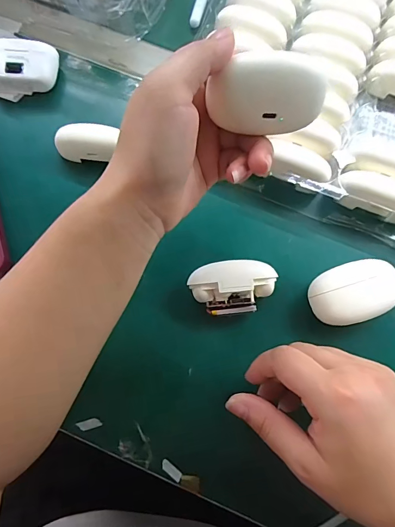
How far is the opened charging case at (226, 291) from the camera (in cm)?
27.5
